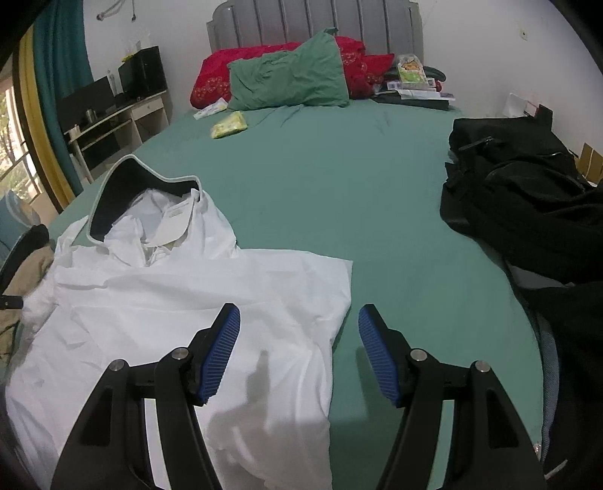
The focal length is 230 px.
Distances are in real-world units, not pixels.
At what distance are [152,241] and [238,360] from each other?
201 millimetres

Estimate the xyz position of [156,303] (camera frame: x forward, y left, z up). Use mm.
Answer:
(191, 141, -53)

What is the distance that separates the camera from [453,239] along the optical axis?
21.6 cm

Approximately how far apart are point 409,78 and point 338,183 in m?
0.886

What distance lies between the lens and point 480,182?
0.680 feet

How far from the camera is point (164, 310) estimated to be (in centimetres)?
18.5

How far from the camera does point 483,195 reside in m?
0.198

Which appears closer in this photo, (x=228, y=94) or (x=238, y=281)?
(x=238, y=281)

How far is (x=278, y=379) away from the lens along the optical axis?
13.9 cm

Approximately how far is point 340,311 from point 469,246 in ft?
0.548

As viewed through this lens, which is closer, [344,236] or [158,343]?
[158,343]

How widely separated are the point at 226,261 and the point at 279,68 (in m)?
0.917

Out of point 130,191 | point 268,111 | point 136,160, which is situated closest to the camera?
point 136,160

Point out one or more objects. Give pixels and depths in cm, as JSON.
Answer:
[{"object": "smooth matt green bedsheet", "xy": [377, 181], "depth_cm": 31.2}]

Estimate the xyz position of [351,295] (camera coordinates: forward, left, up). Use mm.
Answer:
(182, -41, -37)

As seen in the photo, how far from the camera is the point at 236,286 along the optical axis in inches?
7.80

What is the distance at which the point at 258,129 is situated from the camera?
0.579 metres

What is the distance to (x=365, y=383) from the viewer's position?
0.445 feet
